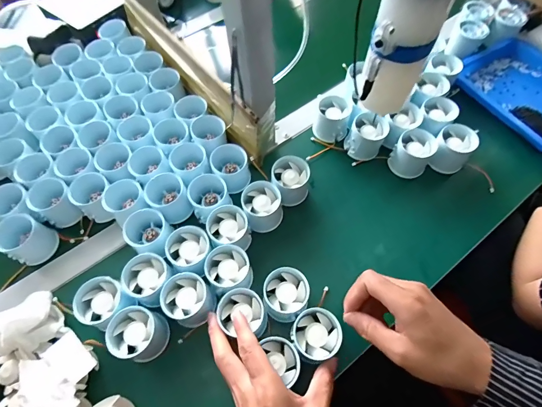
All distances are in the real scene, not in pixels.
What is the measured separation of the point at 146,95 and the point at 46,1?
435 millimetres

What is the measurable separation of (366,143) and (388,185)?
0.264ft

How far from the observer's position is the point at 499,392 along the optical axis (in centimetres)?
27.1

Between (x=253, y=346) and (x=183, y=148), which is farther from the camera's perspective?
(x=183, y=148)

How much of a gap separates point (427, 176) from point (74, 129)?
548mm

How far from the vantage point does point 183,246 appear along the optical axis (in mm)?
401

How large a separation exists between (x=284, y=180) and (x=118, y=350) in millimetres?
281

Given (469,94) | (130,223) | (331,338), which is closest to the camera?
(331,338)

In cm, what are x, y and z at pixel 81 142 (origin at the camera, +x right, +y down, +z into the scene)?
(-28.9, -9.4, 49.1)

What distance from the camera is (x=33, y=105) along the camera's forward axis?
0.52m

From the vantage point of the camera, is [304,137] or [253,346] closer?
[253,346]

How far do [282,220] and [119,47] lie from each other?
17.62 inches

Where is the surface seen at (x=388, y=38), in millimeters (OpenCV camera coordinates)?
(97, -136, 266)

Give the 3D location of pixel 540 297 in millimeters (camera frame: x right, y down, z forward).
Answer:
(341, 119, 407)

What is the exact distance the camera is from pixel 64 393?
0.33 m

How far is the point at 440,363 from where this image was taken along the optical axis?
28.3cm

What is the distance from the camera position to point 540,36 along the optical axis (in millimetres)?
627

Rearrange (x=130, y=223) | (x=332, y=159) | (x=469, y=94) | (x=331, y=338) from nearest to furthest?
1. (x=331, y=338)
2. (x=130, y=223)
3. (x=332, y=159)
4. (x=469, y=94)

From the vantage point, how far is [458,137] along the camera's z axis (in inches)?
18.95

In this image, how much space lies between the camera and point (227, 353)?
32.6cm

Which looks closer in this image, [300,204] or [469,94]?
[300,204]

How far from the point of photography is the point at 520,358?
0.958 ft

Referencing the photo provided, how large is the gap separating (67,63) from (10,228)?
1.044 feet
